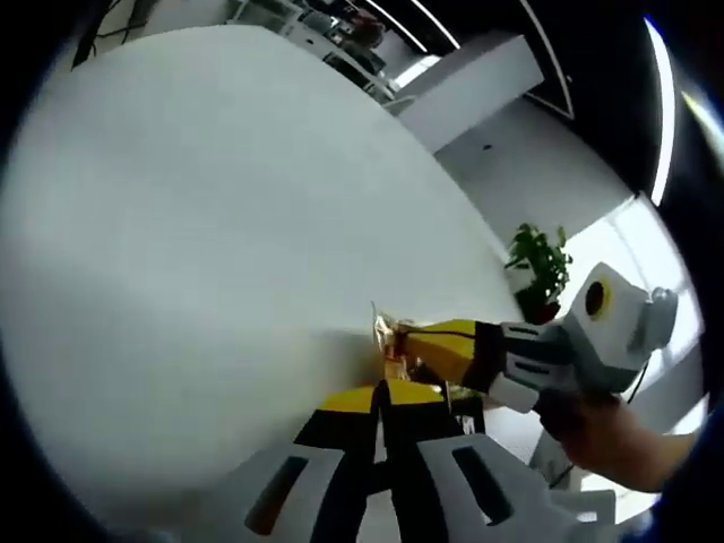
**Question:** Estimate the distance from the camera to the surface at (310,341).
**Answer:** 12.5 cm

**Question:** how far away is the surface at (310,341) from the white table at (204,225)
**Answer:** 8.7 cm

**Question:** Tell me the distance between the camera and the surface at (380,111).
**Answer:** 69.3 cm

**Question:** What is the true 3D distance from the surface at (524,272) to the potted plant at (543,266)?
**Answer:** 9.7 cm

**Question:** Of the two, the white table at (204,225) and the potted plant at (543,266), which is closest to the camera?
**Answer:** the white table

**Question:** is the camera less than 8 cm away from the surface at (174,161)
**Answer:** no

